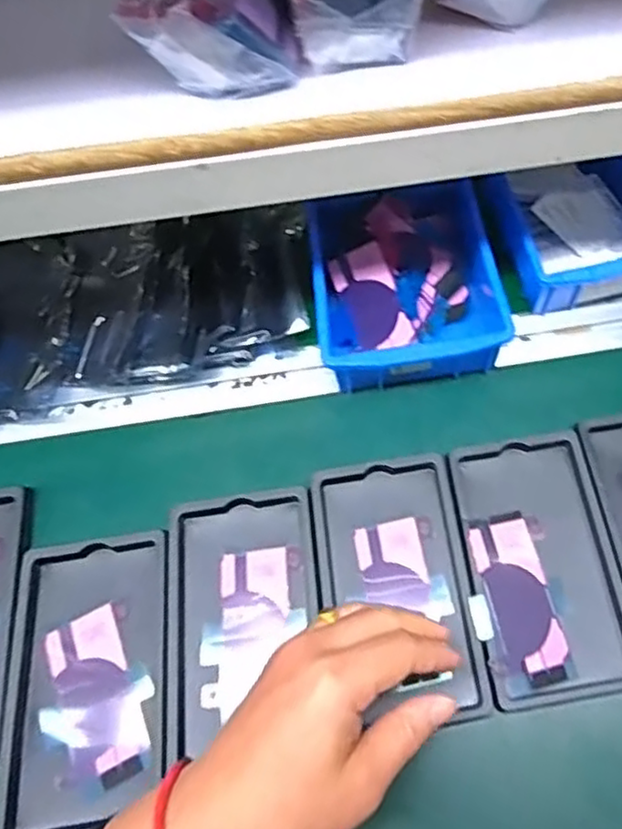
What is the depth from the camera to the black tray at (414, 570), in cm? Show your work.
Edge pixels: (412, 459), (462, 719)
True size across the view ≈ 17.0 cm
Size in pixels = √((462 - 412)² + (719 - 459)²) = 265 px
Focal length ≈ 670 px
Depth = focal length · true size / size in pixels = 670 · 17.0 / 265 = 43.0 cm
